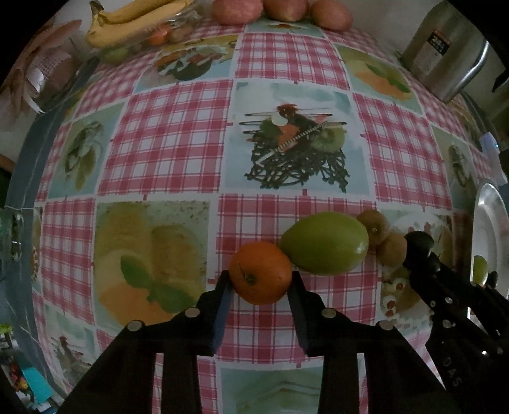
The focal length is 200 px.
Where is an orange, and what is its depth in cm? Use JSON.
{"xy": [260, 273], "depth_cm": 9.8}
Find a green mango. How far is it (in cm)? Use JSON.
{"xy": [324, 243], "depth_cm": 9.9}
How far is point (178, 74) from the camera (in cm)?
15.5
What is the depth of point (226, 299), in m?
0.094
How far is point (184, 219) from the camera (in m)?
0.132
